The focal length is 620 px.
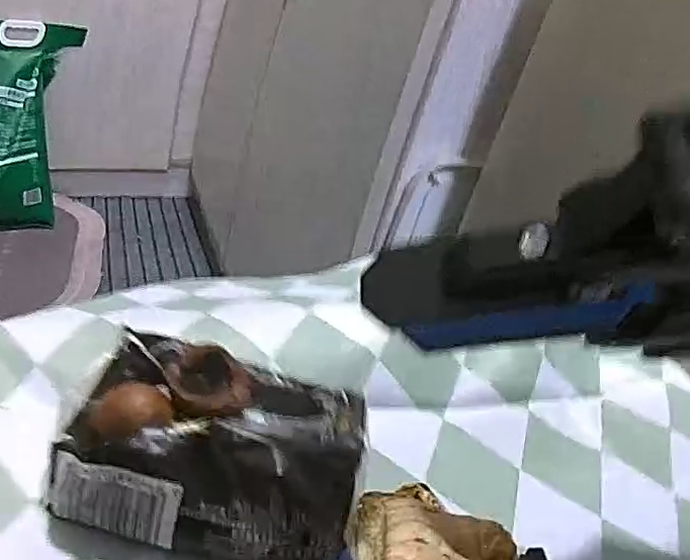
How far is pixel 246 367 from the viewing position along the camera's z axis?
158 millimetres

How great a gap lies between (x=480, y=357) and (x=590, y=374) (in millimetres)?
51

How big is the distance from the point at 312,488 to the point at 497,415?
96mm

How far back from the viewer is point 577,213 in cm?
10.5

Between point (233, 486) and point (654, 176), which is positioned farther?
point (233, 486)

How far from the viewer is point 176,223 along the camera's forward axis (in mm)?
1306

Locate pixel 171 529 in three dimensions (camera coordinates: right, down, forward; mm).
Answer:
(-39, 52, 125)

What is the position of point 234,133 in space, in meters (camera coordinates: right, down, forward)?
(-0.194, -0.257, 1.052)

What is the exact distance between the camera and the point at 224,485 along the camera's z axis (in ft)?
0.421

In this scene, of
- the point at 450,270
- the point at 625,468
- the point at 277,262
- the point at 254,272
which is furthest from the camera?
the point at 254,272

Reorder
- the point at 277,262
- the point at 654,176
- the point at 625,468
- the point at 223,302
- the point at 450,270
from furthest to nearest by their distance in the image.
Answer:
1. the point at 277,262
2. the point at 223,302
3. the point at 625,468
4. the point at 450,270
5. the point at 654,176

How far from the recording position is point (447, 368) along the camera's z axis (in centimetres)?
21.8

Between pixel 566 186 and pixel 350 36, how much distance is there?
12.60 inches

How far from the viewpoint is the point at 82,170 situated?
4.266 ft

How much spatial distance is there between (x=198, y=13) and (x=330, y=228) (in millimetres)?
821

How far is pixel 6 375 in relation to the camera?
15.9 centimetres

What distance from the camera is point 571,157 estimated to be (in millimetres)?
433

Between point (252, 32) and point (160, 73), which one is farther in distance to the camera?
point (160, 73)

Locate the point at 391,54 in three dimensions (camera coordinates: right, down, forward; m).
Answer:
(0.037, -0.212, 0.552)

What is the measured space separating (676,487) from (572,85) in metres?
0.335

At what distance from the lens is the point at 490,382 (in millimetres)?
220

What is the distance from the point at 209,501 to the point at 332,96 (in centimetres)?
59.7
